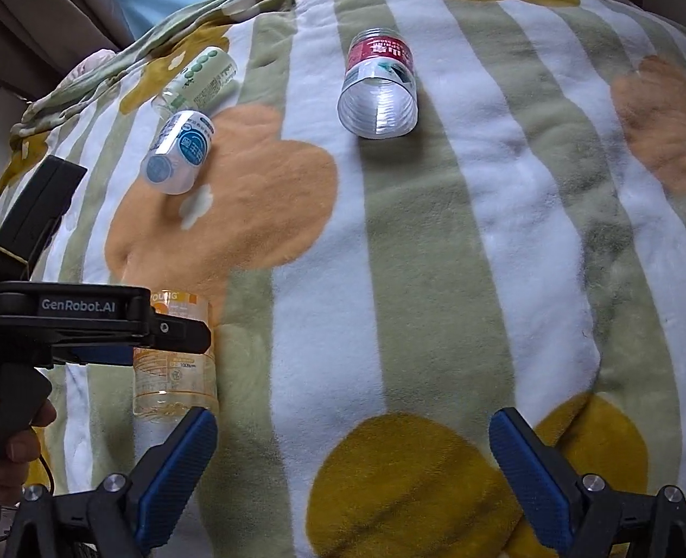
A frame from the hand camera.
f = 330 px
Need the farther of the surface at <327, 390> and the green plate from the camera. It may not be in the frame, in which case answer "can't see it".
can't see it

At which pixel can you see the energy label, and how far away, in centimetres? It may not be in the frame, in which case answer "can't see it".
can't see it

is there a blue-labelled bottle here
Yep

